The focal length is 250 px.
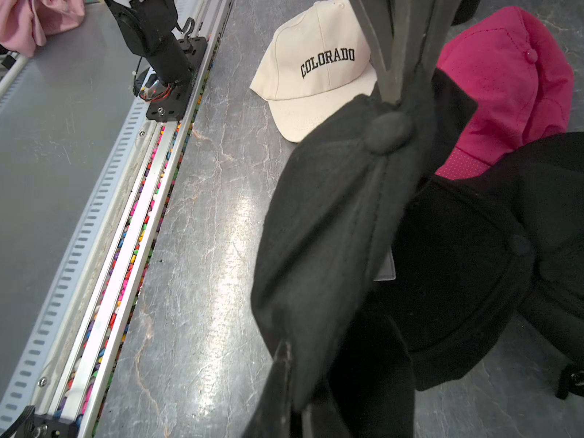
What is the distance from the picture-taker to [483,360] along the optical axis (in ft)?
0.785

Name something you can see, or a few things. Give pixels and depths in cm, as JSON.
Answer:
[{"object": "pink cap", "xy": [509, 76], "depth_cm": 27.5}, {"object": "cream COLORADO cap", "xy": [312, 76], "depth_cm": 35.9}]

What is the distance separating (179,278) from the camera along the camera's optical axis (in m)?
0.326

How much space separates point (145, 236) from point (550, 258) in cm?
45.0

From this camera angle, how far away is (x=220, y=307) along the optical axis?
0.302 meters

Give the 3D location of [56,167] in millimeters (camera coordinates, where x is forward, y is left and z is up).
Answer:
(447, 431, 88)

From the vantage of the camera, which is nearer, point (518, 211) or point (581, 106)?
point (518, 211)

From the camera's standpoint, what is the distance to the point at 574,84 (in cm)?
32.6

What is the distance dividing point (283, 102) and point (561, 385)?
43.8 centimetres

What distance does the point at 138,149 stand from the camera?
42.7 cm

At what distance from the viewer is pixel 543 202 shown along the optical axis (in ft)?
0.644

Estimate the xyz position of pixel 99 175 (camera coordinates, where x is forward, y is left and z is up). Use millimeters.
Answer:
(421, 331, 71)

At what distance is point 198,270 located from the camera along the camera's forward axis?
0.325 metres

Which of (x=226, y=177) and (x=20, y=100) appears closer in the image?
(x=226, y=177)

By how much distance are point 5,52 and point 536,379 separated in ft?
3.748

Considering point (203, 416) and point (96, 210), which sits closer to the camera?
point (203, 416)

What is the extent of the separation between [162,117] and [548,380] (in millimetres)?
595

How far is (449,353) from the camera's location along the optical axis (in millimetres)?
175
